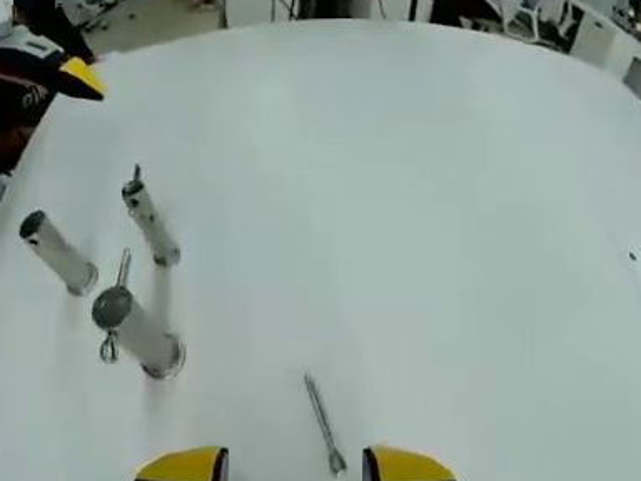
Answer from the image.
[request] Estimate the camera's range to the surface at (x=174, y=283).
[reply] Along the camera's viewing axis, the surface at (x=174, y=283) is 198 mm out.
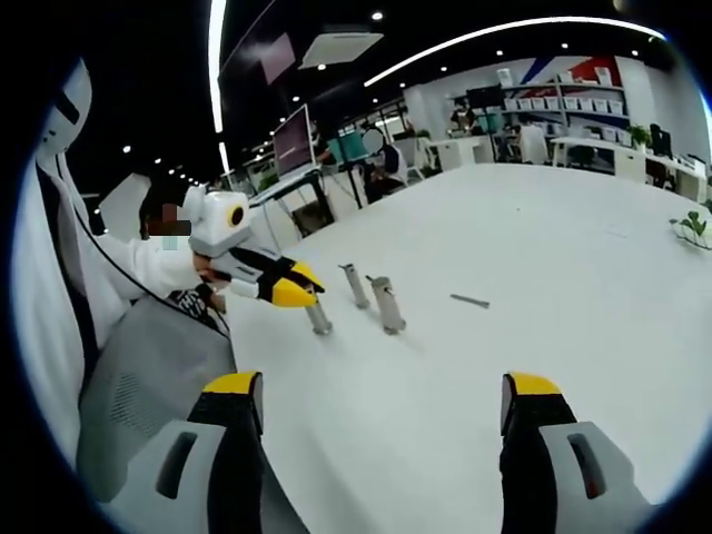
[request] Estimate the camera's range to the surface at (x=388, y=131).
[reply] Along the camera's viewing axis, the surface at (x=388, y=131) is 5106 mm out.
